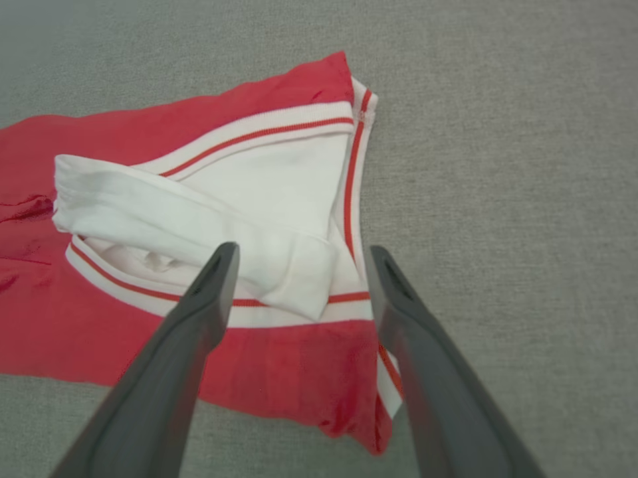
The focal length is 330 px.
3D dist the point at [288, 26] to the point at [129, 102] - 0.119 m
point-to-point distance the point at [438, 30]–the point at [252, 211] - 0.161 m
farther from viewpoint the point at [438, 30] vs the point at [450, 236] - the point at [438, 30]
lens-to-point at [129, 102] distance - 0.212 m
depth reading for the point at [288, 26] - 0.216 m
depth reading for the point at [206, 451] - 0.146 m
